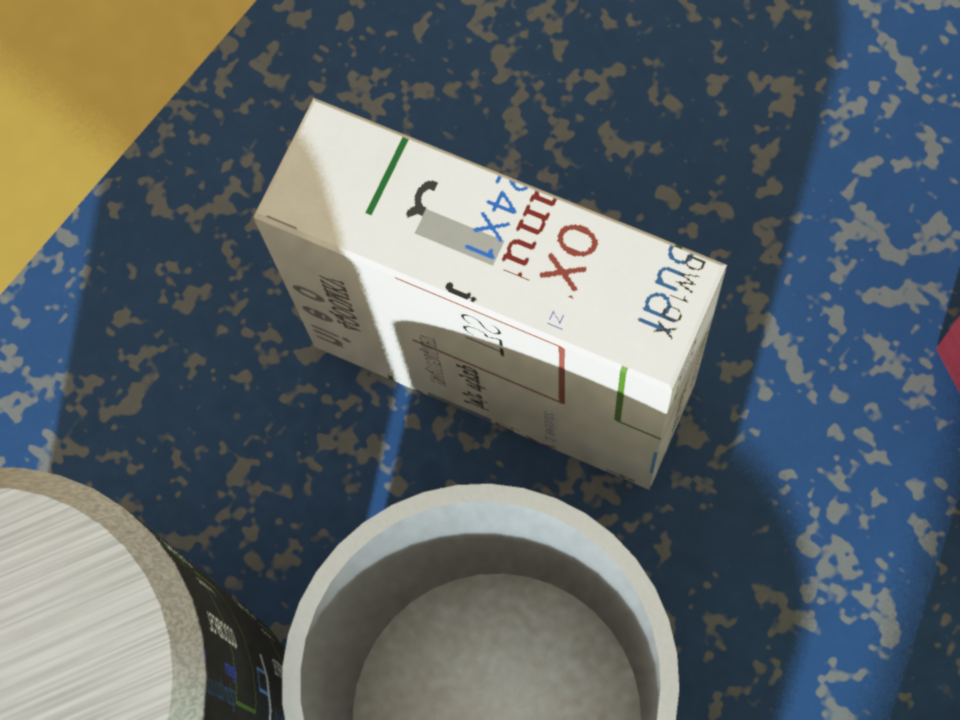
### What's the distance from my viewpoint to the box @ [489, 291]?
Approximately 31.3 cm.

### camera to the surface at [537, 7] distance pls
41.9 cm.

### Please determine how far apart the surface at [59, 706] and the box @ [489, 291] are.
Looks like 10.2 cm.

